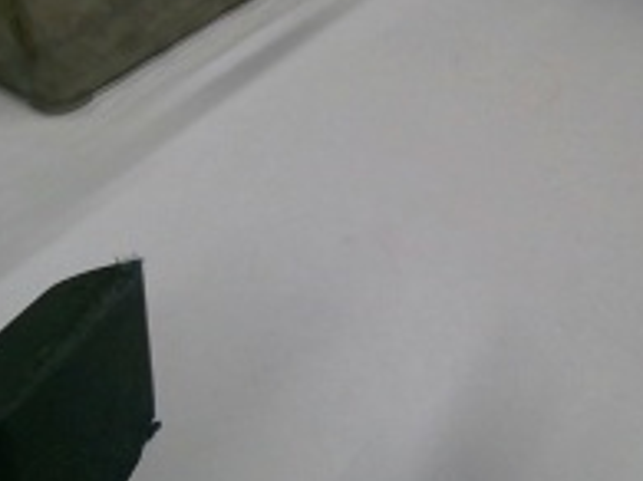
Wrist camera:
* **the point at (400, 255) depth (from camera):** 19.8cm.
* **the point at (519, 410) camera range:** 16.8cm.
* **estimated depth of the point at (70, 314):** 8.5cm.
* **camera range to the point at (403, 387):** 16.9cm.
* **camera depth of the point at (209, 4):** 25.6cm.
* **the point at (558, 57) distance from lens:** 27.7cm.
* **the point at (14, 364) depth value:** 7.5cm.
